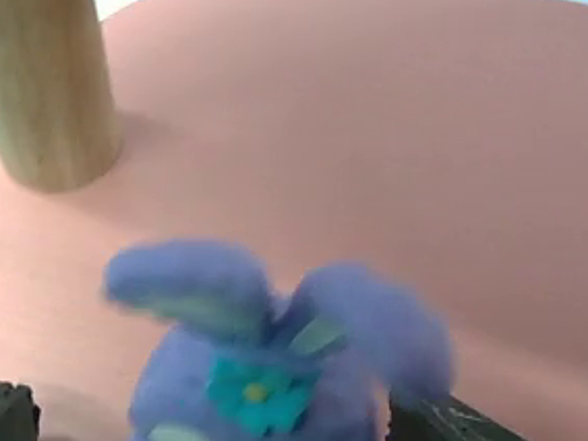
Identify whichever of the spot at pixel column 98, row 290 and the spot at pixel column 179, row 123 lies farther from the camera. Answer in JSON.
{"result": "spot at pixel column 179, row 123"}
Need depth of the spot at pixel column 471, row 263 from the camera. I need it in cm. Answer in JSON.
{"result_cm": 18.5}
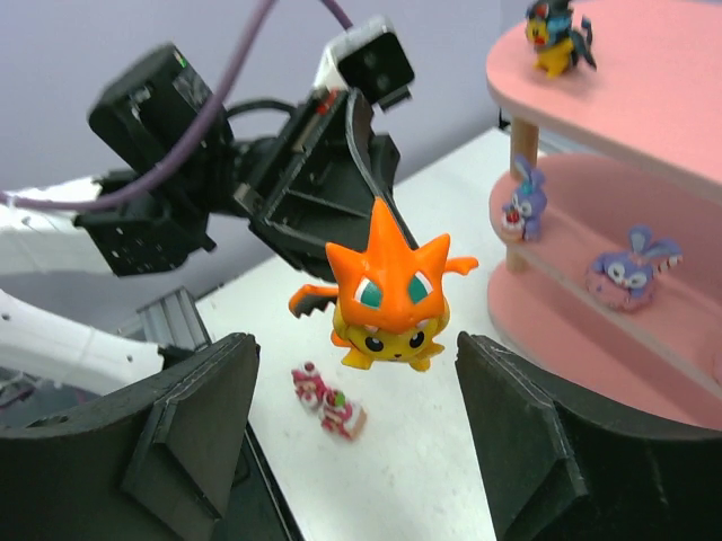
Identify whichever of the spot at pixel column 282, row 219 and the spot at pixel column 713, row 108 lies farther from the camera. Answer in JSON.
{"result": "spot at pixel column 713, row 108"}
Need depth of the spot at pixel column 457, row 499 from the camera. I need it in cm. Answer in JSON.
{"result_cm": 48.8}
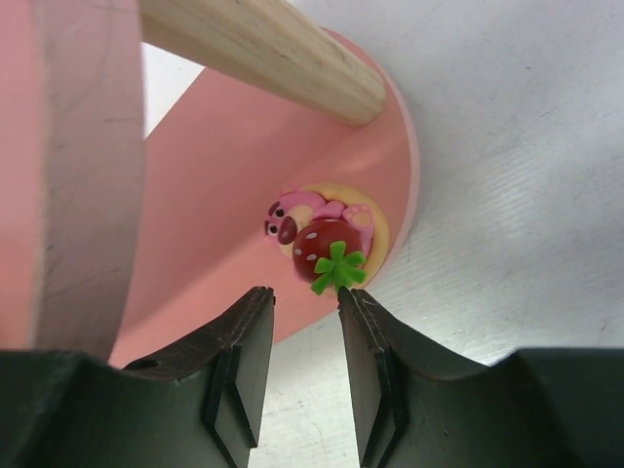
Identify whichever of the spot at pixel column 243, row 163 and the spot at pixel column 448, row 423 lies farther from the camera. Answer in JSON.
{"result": "spot at pixel column 243, row 163"}
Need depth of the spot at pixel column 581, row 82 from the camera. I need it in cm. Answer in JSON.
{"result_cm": 17.4}
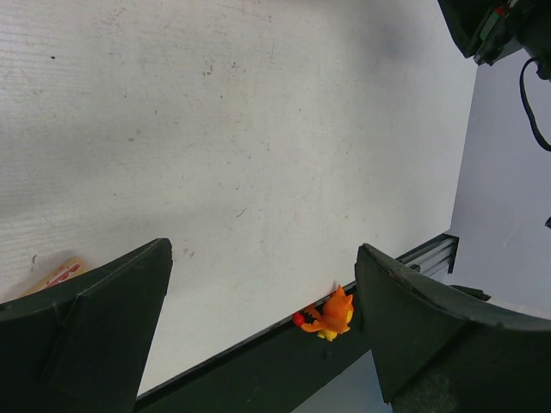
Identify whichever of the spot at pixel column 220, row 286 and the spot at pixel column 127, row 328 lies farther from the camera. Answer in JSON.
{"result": "spot at pixel column 220, row 286"}
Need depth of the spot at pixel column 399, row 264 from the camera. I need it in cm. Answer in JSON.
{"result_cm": 11.4}
